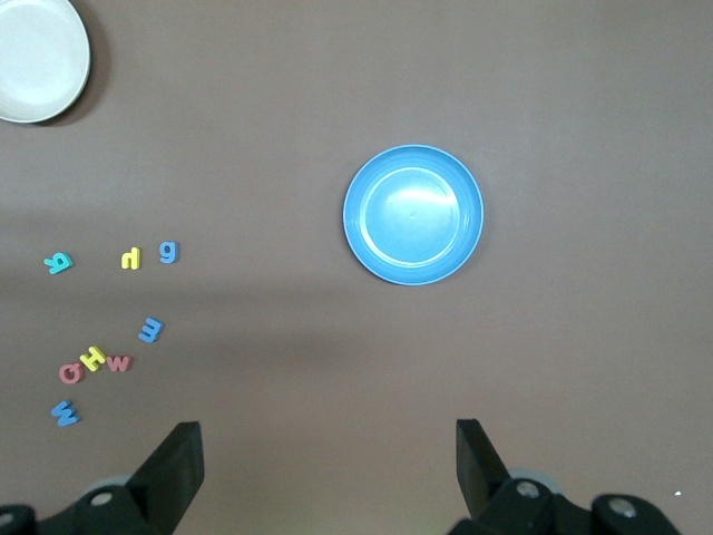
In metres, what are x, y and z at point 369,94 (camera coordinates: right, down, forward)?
(0.015, -0.251, 0.616)

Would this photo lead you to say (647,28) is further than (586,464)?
No

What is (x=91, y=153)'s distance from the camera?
0.638 metres

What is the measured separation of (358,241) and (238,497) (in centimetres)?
45.7

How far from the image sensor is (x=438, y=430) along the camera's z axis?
0.665 m

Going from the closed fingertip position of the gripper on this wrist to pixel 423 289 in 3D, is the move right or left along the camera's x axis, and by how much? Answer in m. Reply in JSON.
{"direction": "right", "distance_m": 0.107}

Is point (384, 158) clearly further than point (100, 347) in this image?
No

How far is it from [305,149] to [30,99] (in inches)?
16.20

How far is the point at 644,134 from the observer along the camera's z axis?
0.607 metres

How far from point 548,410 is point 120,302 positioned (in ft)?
2.225

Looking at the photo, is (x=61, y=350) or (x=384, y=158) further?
(x=61, y=350)

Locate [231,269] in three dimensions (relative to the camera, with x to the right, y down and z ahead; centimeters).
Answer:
(-19.3, 0.0, 65.0)

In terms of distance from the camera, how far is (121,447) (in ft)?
2.259

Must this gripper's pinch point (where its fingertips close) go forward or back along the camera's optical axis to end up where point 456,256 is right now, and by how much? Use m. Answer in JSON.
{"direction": "forward", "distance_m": 0.457}

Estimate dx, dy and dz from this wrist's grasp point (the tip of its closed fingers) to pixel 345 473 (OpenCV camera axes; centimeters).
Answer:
(-1.0, 26.3, 51.5)

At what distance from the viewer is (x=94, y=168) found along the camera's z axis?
640mm

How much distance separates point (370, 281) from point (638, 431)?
18.63 inches

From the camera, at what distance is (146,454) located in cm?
68.8

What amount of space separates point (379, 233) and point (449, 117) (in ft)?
0.635

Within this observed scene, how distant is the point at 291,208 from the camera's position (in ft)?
2.090

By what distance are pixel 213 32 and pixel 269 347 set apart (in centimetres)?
46.6

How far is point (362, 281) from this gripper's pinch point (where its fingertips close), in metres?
0.483

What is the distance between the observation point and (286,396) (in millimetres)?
669

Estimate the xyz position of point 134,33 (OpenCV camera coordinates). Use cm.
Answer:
(-32.5, -34.0, 61.7)

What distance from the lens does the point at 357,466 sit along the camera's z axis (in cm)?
67.7
